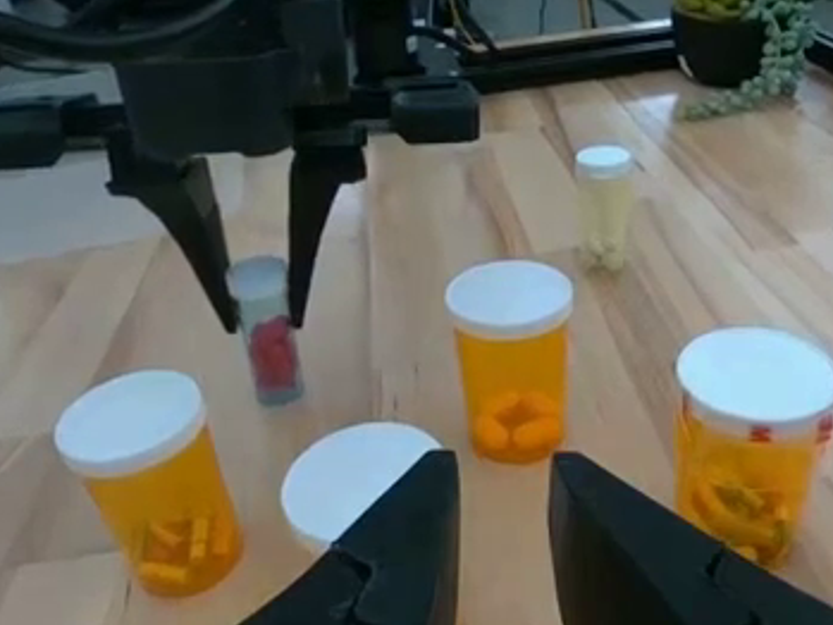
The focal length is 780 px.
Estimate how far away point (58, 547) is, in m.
0.285
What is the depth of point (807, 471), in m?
0.223
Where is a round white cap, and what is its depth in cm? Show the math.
Pixel: (344, 471)
Edge pixels: (289, 523), (400, 422)
Apparent size = √((400 - 289)² + (523 - 422)²) = 150 px
True size ≈ 4.1 cm
Distance = focal length × true size / apparent size = 780 × 4.1 / 150 = 21.3 cm
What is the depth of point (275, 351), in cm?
33.3
